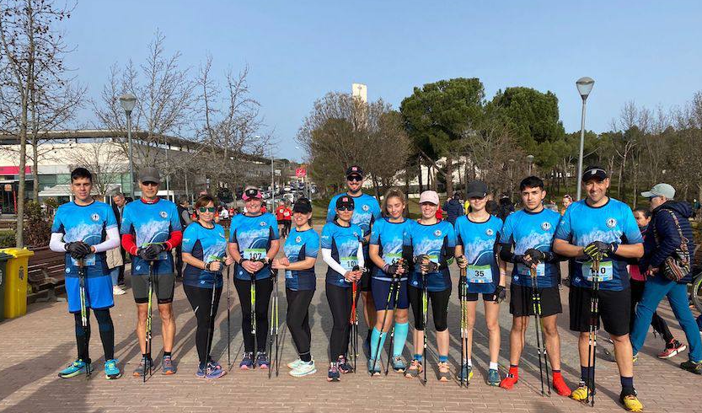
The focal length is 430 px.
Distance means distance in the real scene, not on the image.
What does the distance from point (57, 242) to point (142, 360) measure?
1.58 meters

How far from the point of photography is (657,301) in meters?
4.68

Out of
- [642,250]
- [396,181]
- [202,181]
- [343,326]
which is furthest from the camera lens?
[396,181]

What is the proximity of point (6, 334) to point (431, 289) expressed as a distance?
596 cm

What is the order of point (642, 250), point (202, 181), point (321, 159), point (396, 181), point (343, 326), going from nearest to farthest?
point (642, 250), point (343, 326), point (202, 181), point (321, 159), point (396, 181)

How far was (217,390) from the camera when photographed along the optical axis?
4.25m

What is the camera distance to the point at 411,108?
41072 millimetres

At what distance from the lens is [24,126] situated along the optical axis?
9220 millimetres

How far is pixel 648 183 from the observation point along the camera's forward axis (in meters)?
36.7

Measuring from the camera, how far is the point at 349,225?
455 centimetres

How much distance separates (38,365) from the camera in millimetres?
4916

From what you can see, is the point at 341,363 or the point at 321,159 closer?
the point at 341,363

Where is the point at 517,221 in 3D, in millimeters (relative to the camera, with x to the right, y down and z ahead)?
(1612, 142, 4227)

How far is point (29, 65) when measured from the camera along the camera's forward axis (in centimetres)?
926

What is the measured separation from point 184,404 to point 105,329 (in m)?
1.39

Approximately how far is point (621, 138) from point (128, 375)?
52.5m

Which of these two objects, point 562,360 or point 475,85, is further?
point 475,85

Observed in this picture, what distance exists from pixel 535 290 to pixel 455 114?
35.2 metres

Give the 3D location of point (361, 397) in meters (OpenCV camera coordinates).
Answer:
(0.10, 1.79, 4.09)

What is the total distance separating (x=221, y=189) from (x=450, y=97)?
2486 cm

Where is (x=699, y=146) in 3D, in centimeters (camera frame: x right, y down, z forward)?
(1925, -333, 2406)

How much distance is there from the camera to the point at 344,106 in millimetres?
30858

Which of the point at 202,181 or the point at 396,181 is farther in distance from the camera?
the point at 396,181
